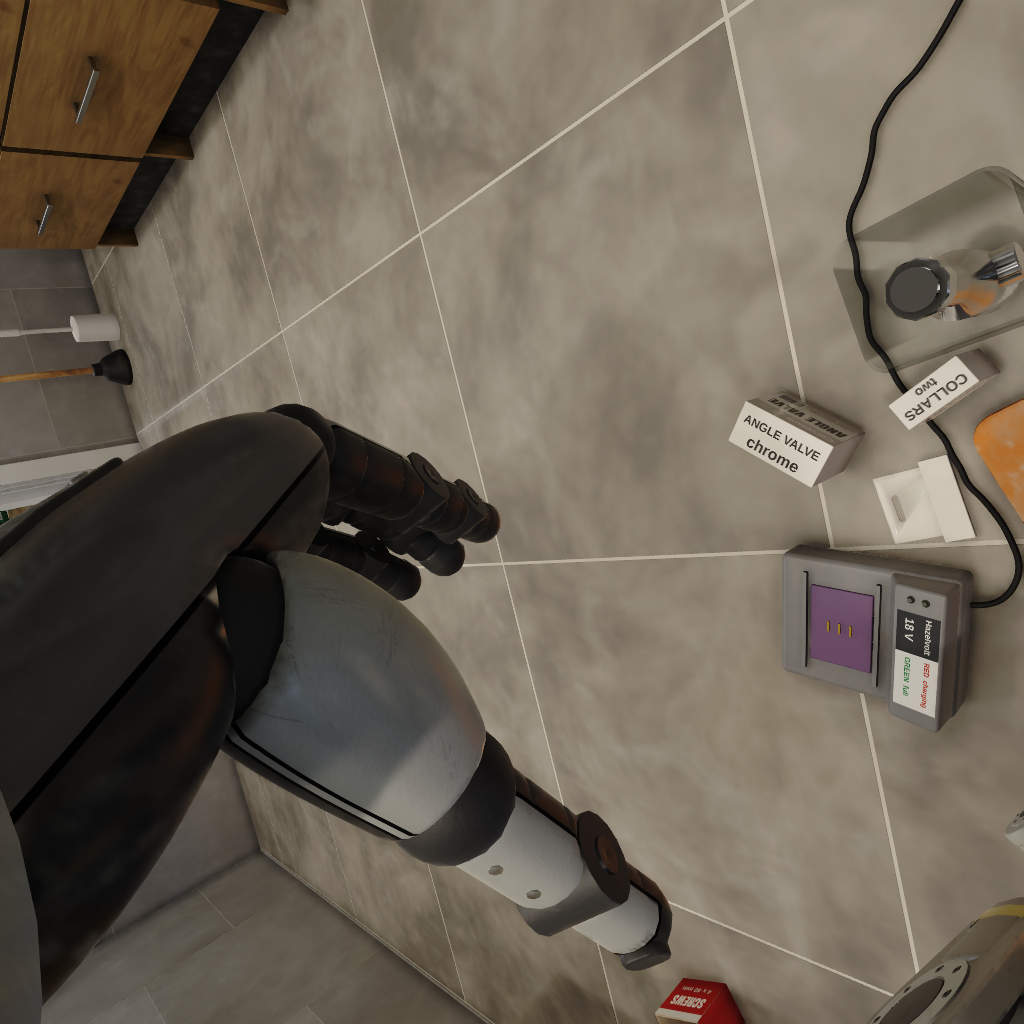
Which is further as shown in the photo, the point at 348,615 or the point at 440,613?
the point at 440,613

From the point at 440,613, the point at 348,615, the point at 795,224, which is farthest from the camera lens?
the point at 440,613

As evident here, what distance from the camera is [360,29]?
1.173m

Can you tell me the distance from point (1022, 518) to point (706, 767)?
567mm

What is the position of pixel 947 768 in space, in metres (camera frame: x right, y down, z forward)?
(0.488, 0.287, 0.766)

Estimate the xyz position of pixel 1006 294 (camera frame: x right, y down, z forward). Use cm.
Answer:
(42.8, -18.8, 59.2)

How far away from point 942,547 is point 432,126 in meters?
0.960

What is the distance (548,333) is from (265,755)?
1.008 metres

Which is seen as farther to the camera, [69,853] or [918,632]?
[918,632]

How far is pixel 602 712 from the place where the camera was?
1.154 metres

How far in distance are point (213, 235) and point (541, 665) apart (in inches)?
55.55

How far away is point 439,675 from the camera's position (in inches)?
3.33

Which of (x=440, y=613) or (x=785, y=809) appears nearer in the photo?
(x=785, y=809)

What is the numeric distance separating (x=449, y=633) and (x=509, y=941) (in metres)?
0.754

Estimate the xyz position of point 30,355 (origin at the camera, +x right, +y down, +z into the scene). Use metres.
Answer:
(-1.777, -0.578, 2.525)

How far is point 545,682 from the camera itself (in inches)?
49.02

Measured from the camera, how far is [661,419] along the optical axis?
926 millimetres

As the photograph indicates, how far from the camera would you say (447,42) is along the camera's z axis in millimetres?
1038

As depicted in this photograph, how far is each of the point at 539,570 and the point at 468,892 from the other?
961 mm

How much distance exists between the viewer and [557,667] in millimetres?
1210

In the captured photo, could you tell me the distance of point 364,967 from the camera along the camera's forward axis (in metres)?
2.058

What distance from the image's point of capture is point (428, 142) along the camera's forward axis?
3.677ft

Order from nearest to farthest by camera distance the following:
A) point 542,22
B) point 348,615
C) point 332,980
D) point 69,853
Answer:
point 69,853 → point 348,615 → point 542,22 → point 332,980
